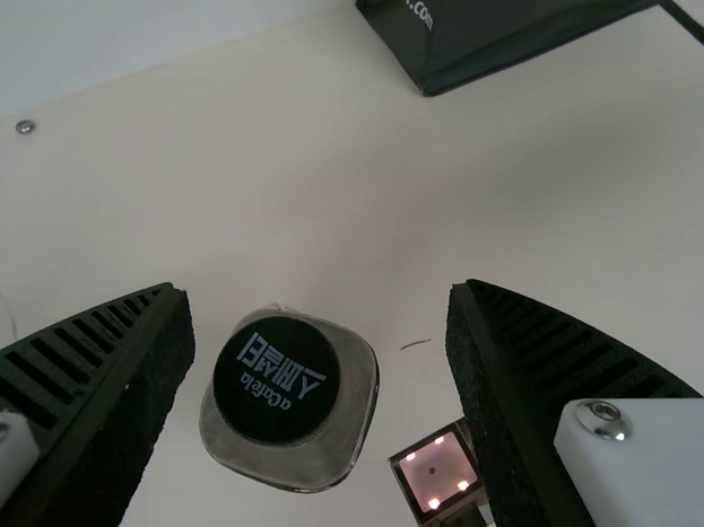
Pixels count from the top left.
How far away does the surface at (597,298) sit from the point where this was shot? about 31.9 cm
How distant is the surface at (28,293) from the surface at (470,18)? about 38.2 cm
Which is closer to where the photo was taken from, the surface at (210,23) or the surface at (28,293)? the surface at (28,293)
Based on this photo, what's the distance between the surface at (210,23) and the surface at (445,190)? about 24.7 cm
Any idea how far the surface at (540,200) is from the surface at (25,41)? about 40.7 cm
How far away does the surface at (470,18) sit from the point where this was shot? about 33.2 cm
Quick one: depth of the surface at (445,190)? about 34.8 cm
